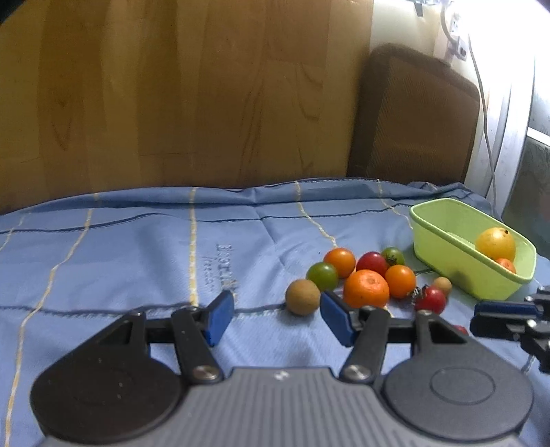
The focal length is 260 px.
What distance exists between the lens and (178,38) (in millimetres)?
241

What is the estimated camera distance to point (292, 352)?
157 millimetres

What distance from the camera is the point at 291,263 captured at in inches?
9.63

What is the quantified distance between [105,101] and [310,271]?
0.34 m

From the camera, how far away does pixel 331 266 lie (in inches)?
8.26

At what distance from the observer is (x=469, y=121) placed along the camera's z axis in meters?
0.43

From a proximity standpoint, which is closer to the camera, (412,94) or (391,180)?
(412,94)

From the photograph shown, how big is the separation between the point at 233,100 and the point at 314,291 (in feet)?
0.90

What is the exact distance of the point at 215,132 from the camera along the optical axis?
328 mm

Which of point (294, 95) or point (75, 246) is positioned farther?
point (294, 95)

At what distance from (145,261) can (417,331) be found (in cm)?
22.4

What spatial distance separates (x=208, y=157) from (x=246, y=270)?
19.8 centimetres

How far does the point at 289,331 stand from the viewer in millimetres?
173

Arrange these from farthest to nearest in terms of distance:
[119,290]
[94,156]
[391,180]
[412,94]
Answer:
[391,180], [412,94], [94,156], [119,290]

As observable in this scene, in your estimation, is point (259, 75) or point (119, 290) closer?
point (119, 290)

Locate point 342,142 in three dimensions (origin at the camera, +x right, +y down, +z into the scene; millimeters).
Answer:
(100, -153, 390)

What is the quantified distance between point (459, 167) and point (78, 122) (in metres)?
0.76

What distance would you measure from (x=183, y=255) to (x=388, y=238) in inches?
9.36

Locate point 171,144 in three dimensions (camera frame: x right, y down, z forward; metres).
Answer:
(-0.154, -0.128, 0.320)

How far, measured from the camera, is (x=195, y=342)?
0.244 ft

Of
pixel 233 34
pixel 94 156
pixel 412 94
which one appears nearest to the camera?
pixel 233 34

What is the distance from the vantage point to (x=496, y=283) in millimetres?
181

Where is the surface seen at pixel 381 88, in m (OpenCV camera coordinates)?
(0.161, -0.238, 0.343)
